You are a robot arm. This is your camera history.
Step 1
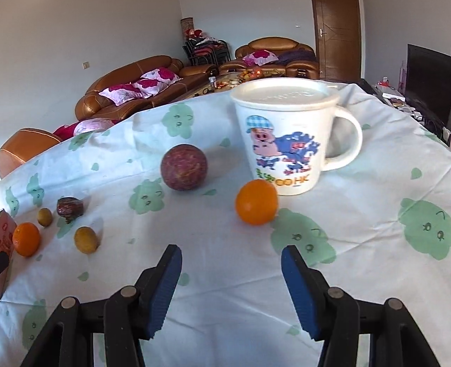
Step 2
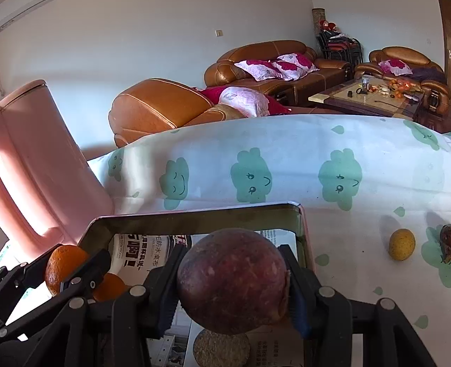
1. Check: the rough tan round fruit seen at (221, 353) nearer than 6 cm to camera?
no
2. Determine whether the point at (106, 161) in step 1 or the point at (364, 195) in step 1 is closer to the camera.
the point at (364, 195) in step 1
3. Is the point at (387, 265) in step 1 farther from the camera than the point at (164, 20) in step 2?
no
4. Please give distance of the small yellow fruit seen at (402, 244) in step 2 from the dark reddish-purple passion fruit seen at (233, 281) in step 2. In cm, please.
14.6 cm
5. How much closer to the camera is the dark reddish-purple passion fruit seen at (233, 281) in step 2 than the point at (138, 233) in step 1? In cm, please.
12.0 cm
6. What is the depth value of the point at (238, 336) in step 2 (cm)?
9.9 cm
